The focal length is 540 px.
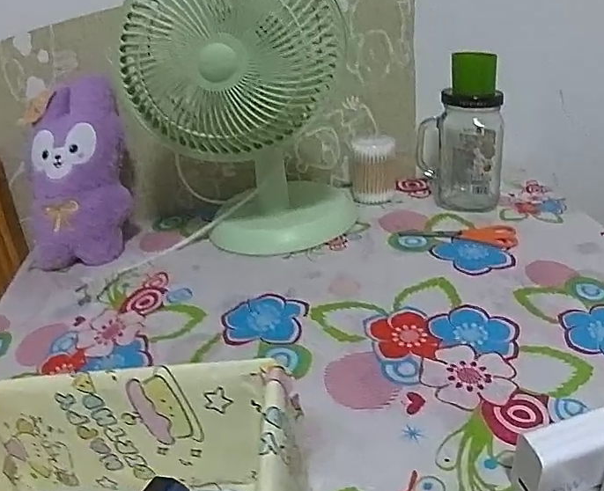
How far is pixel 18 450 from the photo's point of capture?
0.28 meters

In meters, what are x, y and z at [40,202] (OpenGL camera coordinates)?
(-0.311, 0.060, -0.590)

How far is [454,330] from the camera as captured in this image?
0.42 m

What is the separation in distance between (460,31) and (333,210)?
0.31 m

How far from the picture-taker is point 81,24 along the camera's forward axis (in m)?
0.60

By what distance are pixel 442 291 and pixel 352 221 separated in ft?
0.58

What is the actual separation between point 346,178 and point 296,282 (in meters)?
0.26

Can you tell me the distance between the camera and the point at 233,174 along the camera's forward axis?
713 millimetres

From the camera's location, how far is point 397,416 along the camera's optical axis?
33.8 cm

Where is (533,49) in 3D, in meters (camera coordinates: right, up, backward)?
(0.310, 0.289, -0.683)

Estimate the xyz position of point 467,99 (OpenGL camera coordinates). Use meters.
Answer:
(0.176, 0.166, -0.569)

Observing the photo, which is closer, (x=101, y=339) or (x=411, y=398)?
(x=411, y=398)

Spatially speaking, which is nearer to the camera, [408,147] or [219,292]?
[219,292]

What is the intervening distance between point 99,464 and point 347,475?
14.7 cm

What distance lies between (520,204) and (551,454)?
1.466 ft

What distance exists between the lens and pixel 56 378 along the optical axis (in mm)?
260

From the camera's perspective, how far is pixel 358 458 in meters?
0.31

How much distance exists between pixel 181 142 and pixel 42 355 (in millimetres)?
238

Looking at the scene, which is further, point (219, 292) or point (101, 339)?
point (219, 292)

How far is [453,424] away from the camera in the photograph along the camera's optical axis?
0.32 meters

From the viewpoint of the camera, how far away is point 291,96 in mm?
470

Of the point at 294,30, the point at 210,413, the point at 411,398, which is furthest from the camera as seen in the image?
the point at 294,30

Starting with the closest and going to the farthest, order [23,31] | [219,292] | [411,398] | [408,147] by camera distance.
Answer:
1. [411,398]
2. [219,292]
3. [23,31]
4. [408,147]
